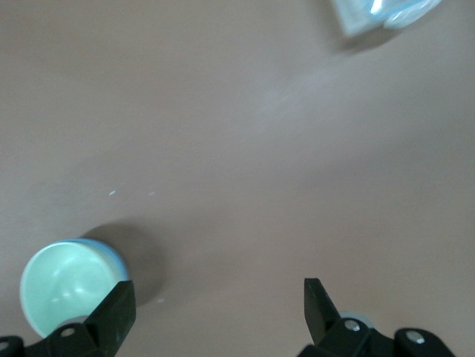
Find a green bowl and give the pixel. (62,288)
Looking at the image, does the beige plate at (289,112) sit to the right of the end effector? I'd need a view that shows the beige plate, and this one doesn't.
